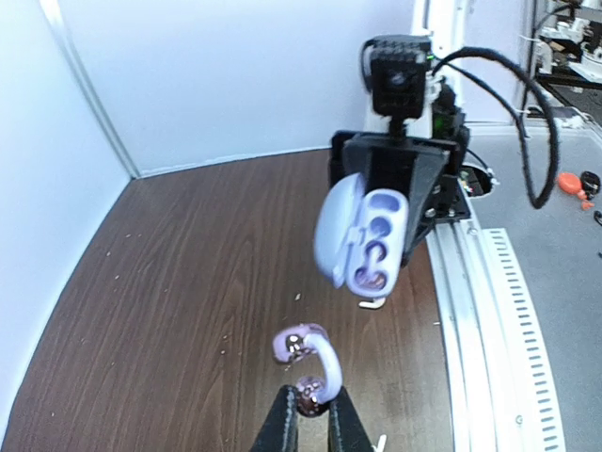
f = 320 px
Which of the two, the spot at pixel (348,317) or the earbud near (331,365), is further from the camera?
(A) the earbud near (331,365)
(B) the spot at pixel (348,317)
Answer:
(B) the spot at pixel (348,317)
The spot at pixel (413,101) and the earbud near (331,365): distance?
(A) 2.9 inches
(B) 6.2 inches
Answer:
(B) 6.2 inches
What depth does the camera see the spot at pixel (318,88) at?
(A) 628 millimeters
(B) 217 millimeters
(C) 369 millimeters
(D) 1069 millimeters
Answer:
(A) 628 millimeters
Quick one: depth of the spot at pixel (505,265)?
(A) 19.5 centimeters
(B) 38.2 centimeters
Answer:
(B) 38.2 centimeters
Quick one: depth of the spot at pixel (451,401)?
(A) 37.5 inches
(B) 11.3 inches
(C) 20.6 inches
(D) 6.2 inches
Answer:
(B) 11.3 inches
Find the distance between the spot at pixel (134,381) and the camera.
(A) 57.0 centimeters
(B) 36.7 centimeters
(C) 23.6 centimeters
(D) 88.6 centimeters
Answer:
(B) 36.7 centimeters
